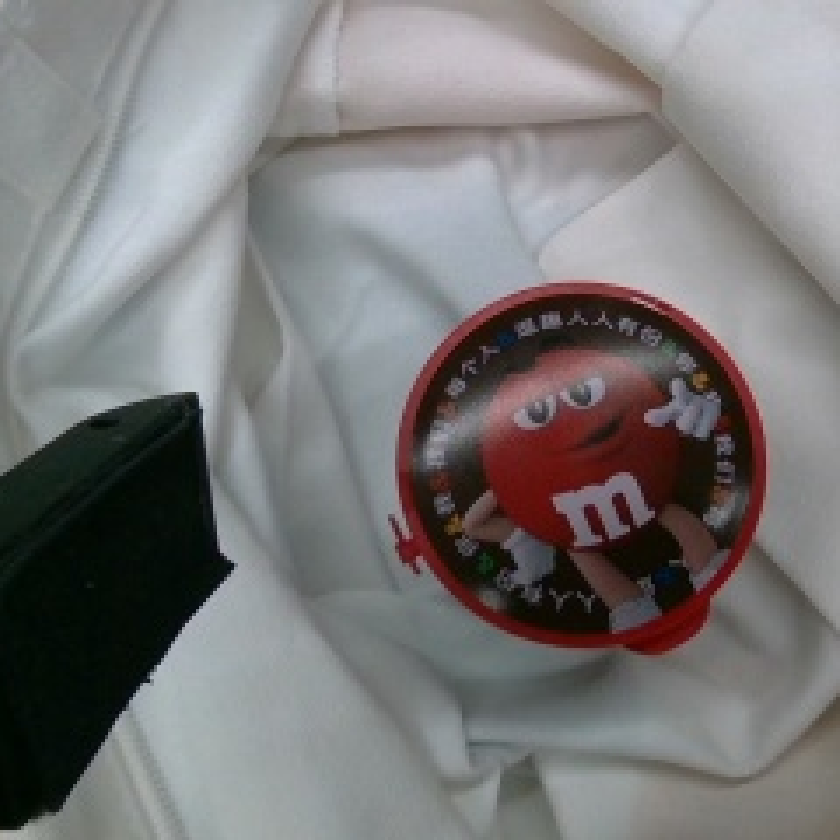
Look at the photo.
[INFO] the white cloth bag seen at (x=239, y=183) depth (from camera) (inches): 7.3
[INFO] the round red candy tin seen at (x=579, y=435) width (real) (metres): 0.062
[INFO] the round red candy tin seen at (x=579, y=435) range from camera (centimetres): 13.0
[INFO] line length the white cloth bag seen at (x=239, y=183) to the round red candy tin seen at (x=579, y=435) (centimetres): 11.5
